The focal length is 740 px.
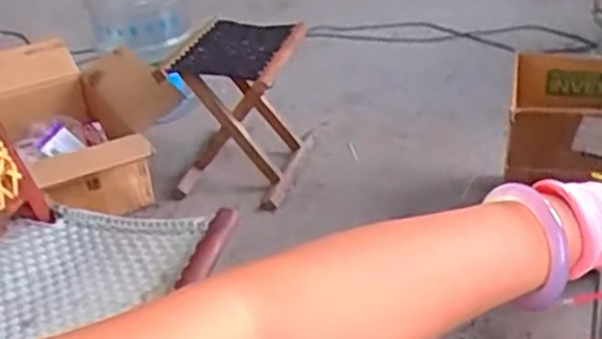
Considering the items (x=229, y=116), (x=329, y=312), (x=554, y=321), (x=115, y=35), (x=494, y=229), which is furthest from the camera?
(x=115, y=35)

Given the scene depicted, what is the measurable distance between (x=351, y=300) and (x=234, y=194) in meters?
1.418

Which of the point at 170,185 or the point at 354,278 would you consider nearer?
the point at 354,278

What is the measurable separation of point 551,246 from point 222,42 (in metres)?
1.386

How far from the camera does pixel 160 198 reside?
173.5 cm

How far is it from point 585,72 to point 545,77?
78 mm

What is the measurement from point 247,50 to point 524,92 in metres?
0.617

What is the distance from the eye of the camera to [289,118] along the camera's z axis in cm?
205.3

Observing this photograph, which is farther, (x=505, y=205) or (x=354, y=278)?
(x=505, y=205)

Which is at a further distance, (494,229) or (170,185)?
(170,185)

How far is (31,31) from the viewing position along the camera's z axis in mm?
2615

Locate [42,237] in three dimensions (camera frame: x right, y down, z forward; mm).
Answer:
(-333, 87, 969)

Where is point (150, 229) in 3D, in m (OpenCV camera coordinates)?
(-0.195, 0.077, 0.965)

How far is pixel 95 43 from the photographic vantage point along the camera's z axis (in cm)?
208.7

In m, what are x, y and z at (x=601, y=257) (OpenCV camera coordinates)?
(0.162, 0.048, 0.390)

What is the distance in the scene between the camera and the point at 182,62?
1.646 m

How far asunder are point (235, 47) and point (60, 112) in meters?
0.552

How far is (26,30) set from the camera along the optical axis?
8.797ft

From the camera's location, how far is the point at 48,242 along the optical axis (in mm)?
963

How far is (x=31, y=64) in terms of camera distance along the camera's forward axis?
6.418 ft

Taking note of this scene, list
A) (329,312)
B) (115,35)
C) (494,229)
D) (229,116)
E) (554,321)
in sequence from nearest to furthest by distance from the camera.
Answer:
(329,312) < (494,229) < (554,321) < (229,116) < (115,35)

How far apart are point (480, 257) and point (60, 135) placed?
1.561m

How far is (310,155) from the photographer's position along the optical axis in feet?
5.869
